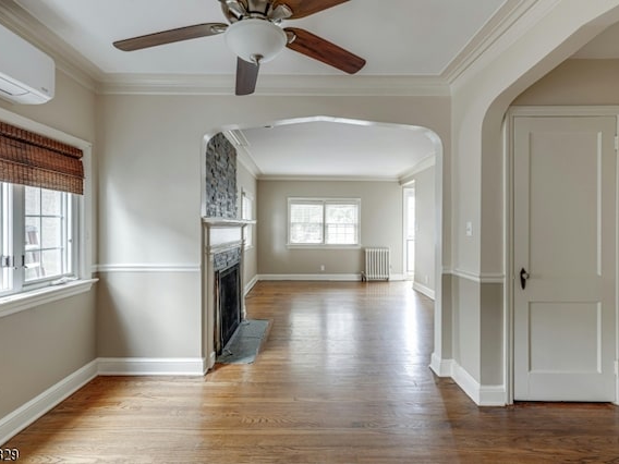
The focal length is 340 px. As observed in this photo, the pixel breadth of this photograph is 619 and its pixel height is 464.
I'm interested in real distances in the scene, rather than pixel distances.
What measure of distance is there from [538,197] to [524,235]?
0.29 meters

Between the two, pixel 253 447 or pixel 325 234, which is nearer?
pixel 253 447

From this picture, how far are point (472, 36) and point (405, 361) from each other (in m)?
2.72

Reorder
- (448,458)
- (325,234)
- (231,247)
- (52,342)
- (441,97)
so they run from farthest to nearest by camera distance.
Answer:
(325,234) > (231,247) > (441,97) > (52,342) > (448,458)

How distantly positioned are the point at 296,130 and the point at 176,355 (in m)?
2.86

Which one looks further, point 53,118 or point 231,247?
point 231,247

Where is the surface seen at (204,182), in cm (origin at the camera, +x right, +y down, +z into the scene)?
(-91, -43, 297)

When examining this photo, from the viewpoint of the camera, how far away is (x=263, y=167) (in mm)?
7012

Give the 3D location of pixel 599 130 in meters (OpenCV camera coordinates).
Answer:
(2.04, -0.72, 2.41)

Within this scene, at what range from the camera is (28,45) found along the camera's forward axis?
1.91 metres

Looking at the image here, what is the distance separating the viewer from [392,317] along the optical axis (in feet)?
16.0

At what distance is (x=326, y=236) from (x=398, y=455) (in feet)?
21.4

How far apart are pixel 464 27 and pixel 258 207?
6.49 metres

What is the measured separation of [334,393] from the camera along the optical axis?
2.62 meters

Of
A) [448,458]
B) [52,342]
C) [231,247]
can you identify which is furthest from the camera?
[231,247]

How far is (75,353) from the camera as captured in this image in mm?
2651

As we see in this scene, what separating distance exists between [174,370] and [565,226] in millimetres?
3230

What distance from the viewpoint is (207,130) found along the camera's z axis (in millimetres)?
2905

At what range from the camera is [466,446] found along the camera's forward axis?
79.2 inches

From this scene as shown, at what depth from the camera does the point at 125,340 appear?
2.91 metres

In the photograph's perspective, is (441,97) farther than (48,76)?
Yes

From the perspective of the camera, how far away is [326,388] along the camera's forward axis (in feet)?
8.88

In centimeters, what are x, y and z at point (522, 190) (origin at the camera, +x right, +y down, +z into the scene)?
(152, -30, 245)
